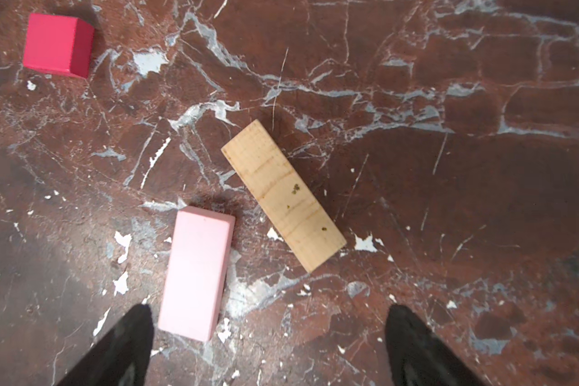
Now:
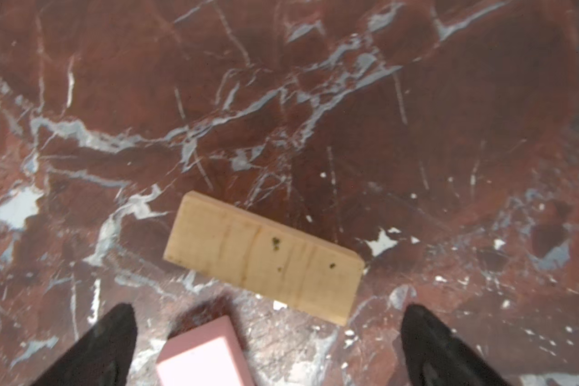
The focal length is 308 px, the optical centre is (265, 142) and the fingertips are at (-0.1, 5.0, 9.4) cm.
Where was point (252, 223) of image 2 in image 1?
[287, 165]
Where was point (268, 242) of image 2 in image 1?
[291, 184]
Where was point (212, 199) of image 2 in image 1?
[269, 136]
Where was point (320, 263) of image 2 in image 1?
[317, 221]
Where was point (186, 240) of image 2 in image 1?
[240, 147]
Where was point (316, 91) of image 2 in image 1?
[382, 110]
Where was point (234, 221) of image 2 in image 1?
[278, 156]
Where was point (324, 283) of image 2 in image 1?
[312, 236]
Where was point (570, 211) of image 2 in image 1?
[523, 322]
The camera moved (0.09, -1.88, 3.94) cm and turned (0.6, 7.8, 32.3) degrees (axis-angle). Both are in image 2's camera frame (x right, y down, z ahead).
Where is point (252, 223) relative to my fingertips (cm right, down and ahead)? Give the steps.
In image 1: (287, 165)
Lens distortion: small
With the camera's turn undone = (287, 165) rotated by (-0.6, -7.8, -32.3) degrees = (257, 164)
Shift in y = 164 - 223 = -59 px
Pixels from centre = 164 - 142 = 22 px
Depth = (focal length × move down - pixels from centre × move ahead) / shift = (308 × (-1.88) - 22 × 3.94) / (-59) = (-579.04 - 86.68) / (-59) = -665.72 / (-59) = 11.3 cm
Right of the camera ≈ -0.5 cm
Down from the camera ≈ 2.8 cm
From the fingertips = (right, down, depth) - fingertips = (-0.5, 2.8, 11.3) - (-0.1, 5.0, 9.4) = (-0.4, -2.2, 1.9) cm
Between the fingers? no
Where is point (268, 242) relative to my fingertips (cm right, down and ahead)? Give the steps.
In image 1: (291, 184)
Lens distortion: small
With the camera's turn undone = (291, 184) rotated by (-0.6, -7.8, -32.3) degrees = (270, 178)
Shift in y = 178 - 242 = -64 px
Pixels from centre = 178 - 142 = 36 px
Depth = (focal length × move down - pixels from centre × move ahead) / shift = (308 × (-1.88) - 36 × 3.94) / (-64) = (-579.04 - 141.84) / (-64) = -720.88 / (-64) = 11.3 cm
Right of the camera ≈ 0.1 cm
Down from the camera ≈ 3.4 cm
From the fingertips = (right, down, depth) - fingertips = (0.1, 3.4, 11.3) - (-0.1, 5.0, 9.4) = (0.2, -1.6, 1.9) cm
Between the fingers? no
